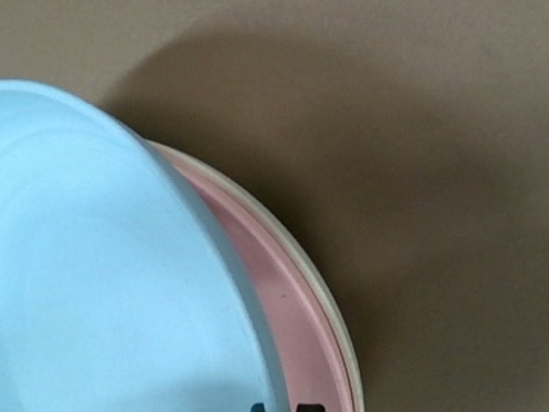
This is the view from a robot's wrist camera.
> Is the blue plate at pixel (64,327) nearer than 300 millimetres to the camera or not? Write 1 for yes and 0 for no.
1
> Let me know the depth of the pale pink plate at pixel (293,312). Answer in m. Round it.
0.20
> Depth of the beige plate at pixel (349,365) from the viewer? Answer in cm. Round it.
19
